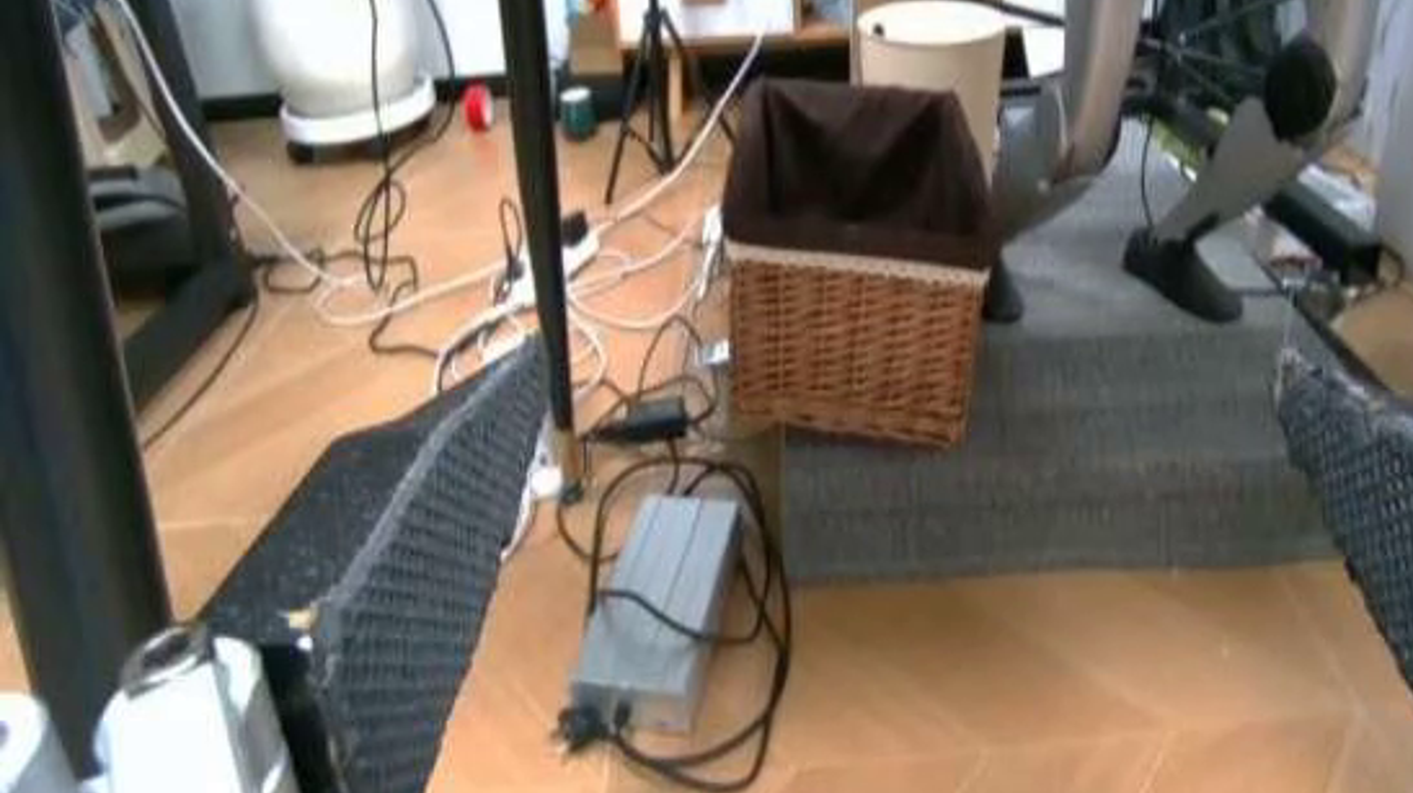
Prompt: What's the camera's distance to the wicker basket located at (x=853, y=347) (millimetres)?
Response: 982

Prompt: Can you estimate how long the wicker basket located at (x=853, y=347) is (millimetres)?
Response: 286

